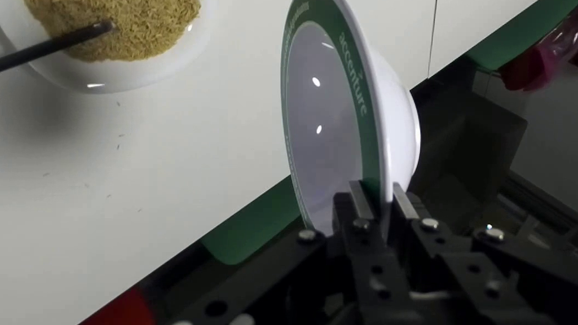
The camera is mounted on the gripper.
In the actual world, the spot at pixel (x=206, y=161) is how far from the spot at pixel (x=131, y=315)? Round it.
42 cm.
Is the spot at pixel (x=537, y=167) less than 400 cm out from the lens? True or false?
True.
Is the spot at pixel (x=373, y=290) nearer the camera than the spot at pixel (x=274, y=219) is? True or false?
True.
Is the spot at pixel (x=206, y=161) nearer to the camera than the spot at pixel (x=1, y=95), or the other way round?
The spot at pixel (x=1, y=95).
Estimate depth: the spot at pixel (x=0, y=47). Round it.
39 cm.
